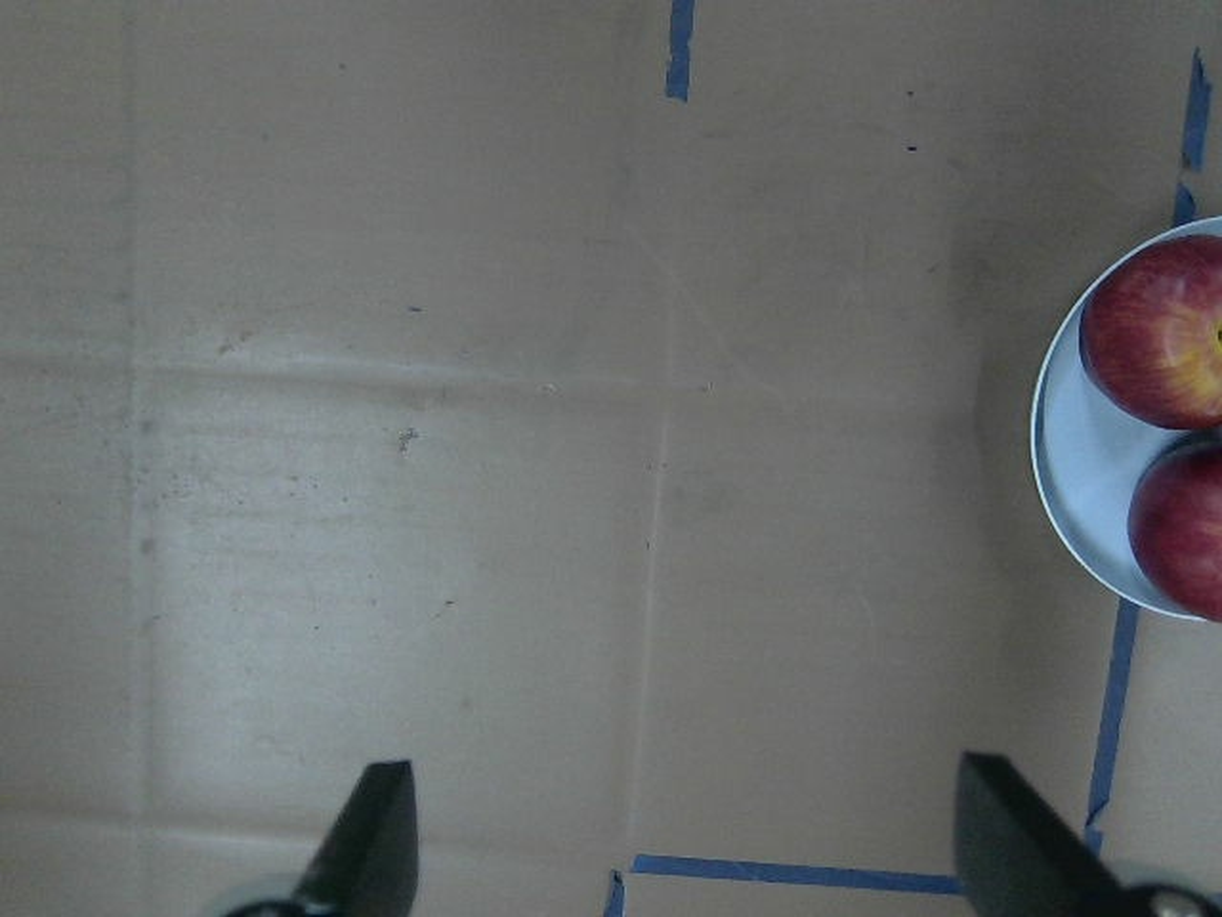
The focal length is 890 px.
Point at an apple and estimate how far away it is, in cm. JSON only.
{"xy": [1152, 319], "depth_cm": 34.5}
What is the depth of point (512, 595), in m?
0.433
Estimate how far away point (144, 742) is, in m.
0.445
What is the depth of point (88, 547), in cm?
43.2
